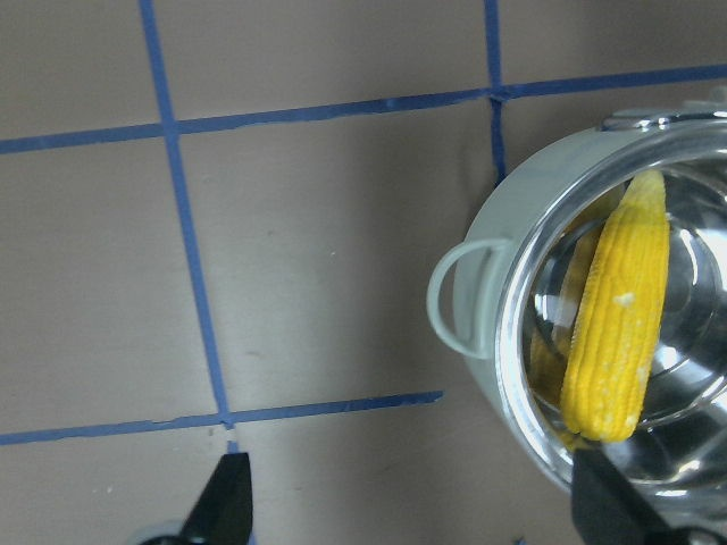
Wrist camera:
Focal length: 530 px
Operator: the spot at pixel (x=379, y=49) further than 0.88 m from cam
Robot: no
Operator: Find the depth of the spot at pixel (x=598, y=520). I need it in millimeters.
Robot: About 129 mm from the camera.
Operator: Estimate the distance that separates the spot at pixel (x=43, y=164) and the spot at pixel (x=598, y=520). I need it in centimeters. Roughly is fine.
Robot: Estimated: 44 cm.
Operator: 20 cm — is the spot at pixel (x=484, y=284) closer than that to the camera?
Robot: no
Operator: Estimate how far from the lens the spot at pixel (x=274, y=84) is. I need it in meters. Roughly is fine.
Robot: Roughly 0.40 m.
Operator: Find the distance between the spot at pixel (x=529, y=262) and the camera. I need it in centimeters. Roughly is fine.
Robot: Roughly 29 cm from the viewpoint.
